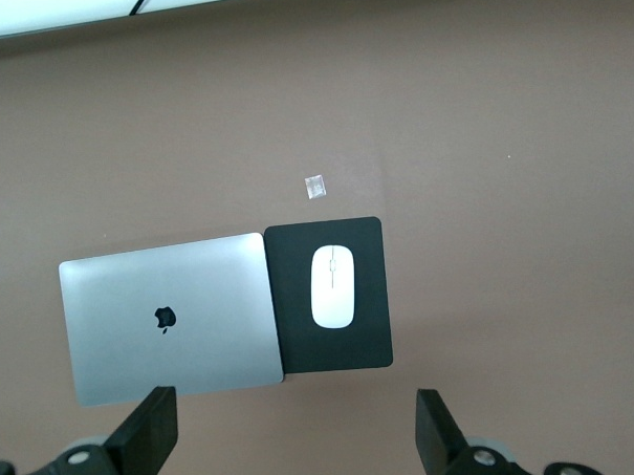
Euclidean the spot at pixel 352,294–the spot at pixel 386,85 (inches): 11.3
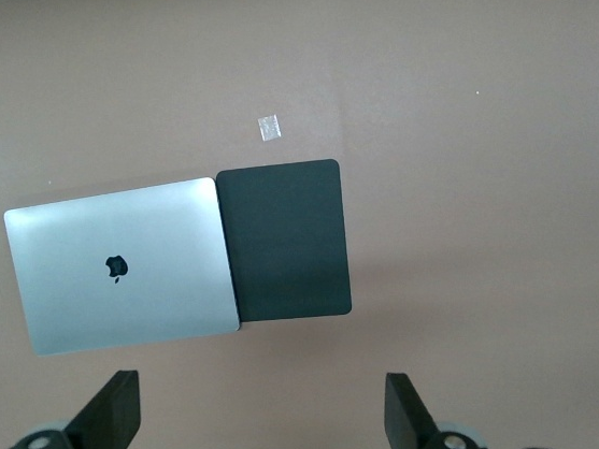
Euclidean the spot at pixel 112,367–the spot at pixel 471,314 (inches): 20.0
